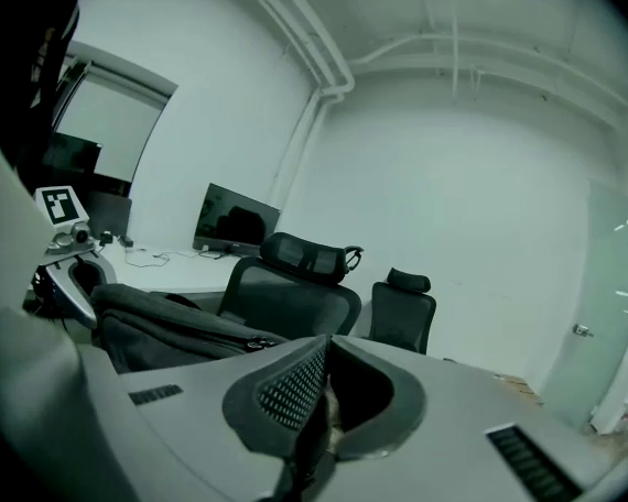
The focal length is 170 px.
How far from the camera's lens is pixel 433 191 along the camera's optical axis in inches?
47.31

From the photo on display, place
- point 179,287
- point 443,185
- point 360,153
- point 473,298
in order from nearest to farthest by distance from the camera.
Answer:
point 179,287, point 473,298, point 443,185, point 360,153

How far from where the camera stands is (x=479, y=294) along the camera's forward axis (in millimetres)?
931

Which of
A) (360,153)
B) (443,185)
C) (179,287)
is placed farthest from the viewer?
(360,153)

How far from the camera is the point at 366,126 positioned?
1.564 m

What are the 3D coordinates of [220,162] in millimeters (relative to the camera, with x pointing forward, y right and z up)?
(1142, -735, 688)

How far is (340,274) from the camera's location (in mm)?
616

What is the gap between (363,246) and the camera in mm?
1467

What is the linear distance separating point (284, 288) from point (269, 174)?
1.336m

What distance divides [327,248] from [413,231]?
991 mm

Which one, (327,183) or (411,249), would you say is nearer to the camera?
(411,249)

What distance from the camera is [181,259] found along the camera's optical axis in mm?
849

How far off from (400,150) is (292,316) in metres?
1.734

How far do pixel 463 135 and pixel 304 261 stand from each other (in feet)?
6.275

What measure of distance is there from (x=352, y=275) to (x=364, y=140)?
144.5cm

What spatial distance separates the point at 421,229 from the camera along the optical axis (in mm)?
1237

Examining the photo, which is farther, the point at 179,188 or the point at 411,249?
the point at 411,249

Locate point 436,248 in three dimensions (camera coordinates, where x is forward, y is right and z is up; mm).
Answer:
(1160, 1005, 26)

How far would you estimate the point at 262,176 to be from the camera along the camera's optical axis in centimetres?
149.7

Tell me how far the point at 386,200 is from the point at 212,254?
1497mm

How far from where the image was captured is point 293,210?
1.883m

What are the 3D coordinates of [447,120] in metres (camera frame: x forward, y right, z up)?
(1.133, 1.337, 1.365)

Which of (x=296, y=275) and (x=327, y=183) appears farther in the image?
(x=327, y=183)
